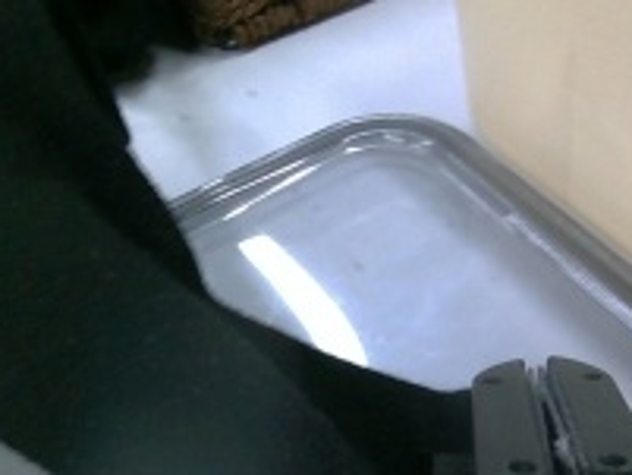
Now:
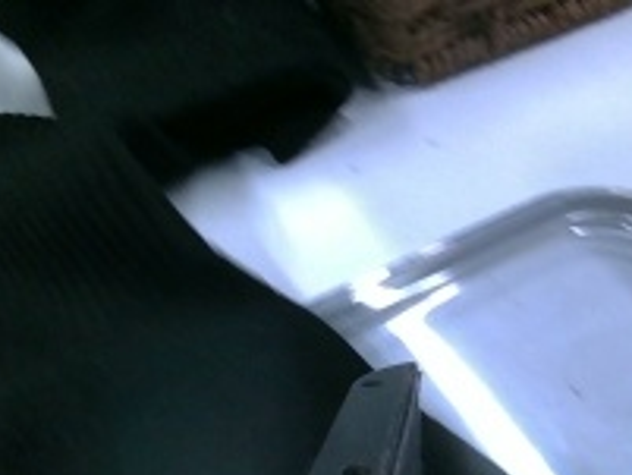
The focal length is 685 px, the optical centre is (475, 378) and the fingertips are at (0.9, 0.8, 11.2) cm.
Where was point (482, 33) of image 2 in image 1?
[292, 1]
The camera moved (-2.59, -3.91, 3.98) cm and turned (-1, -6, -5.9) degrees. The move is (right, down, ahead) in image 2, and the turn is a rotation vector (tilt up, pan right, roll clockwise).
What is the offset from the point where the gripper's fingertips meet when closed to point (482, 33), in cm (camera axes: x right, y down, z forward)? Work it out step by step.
Same point in image 1: (292, 1)
Lens distortion: small
With the camera's turn undone = (292, 1) rotated by (1, 6, 5.9) degrees = (405, -20)
Parallax in x = 405 - 482 = -77 px
Pixels from centre = 405 - 475 = -70 px
Depth = (focal length × move right - pixels from centre × move ahead) / parallax = (685 × (-2.59) - (-70) × 3.98) / (-77) = (-1774.15 - (-278.6)) / (-77) = -1495.55 / (-77) = 19.4 cm
Right of the camera = (x - centre x) × depth / focal length = (482 - 475) × 19.4 / 685 = 0.2 cm
Down from the camera = (y - centre y) × depth / focal length = (33 - 378) × 19.4 / 685 = -9.8 cm
Offset = (right, down, depth) - fingertips = (0.2, -9.8, 19.4) - (0.9, 0.8, 11.2) = (-0.7, -10.6, 8.2) cm
Is that point where the fingertips would close? no
